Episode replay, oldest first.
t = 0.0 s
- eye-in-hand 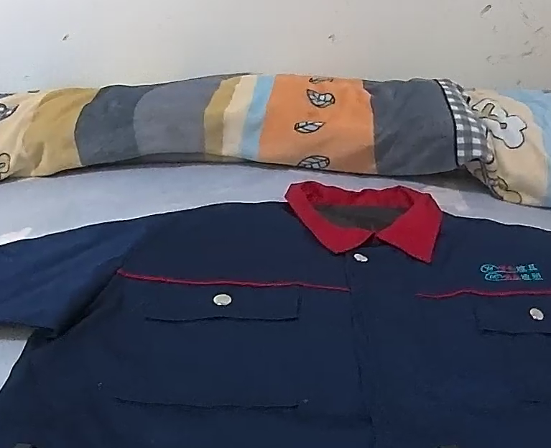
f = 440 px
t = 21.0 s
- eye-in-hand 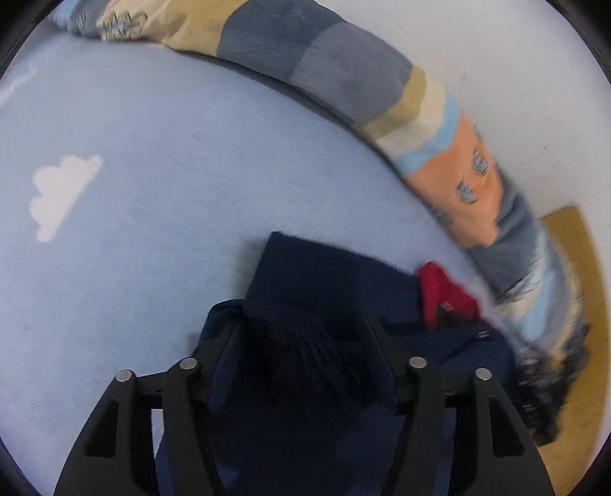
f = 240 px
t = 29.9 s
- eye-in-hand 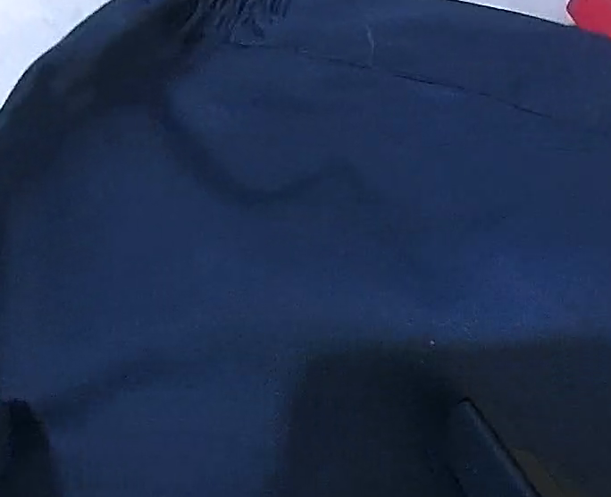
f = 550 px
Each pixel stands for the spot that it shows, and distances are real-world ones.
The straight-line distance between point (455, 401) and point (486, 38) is 5.1 inches.
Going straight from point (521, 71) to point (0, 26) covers 8.5 inches.
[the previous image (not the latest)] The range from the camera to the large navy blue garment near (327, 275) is 7.4 inches.
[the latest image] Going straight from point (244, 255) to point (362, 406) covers 1.9 inches.
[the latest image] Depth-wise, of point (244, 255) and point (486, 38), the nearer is point (244, 255).
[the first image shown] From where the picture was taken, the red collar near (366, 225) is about 20.2 inches away.
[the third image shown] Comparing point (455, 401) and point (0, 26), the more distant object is point (0, 26).
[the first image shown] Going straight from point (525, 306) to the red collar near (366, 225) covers 8.2 inches.
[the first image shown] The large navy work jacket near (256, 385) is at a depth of 11.2 inches.
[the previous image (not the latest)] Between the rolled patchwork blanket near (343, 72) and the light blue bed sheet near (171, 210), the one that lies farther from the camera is the rolled patchwork blanket.
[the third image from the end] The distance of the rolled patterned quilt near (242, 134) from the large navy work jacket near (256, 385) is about 18.8 inches.
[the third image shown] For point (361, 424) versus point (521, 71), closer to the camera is point (361, 424).
